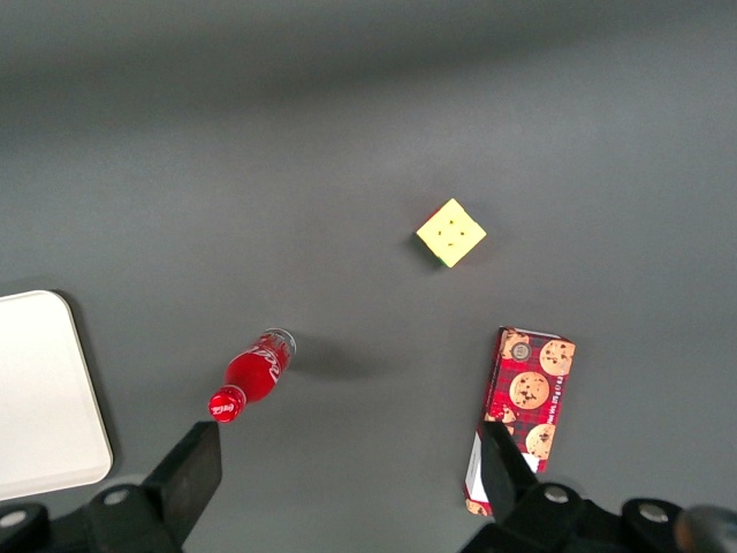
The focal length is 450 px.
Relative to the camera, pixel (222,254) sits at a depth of 0.562 m.
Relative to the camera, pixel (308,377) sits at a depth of 0.579 m.
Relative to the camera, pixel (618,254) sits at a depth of 0.554 m.
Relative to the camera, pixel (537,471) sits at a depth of 0.547 m.
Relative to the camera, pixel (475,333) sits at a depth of 0.569 m.
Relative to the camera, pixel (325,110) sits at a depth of 0.539 m.
